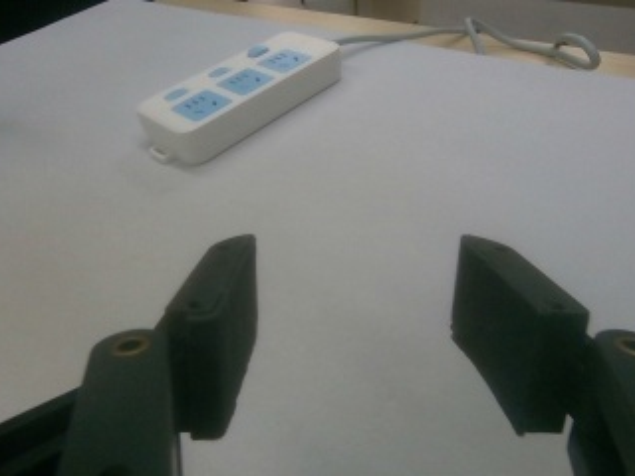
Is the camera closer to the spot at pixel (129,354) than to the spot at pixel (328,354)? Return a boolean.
true
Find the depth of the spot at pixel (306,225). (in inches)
10
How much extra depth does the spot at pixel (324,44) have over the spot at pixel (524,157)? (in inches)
3
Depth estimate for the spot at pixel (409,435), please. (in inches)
7
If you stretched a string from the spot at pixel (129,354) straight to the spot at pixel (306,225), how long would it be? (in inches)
8
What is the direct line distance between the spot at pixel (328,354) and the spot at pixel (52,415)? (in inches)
6
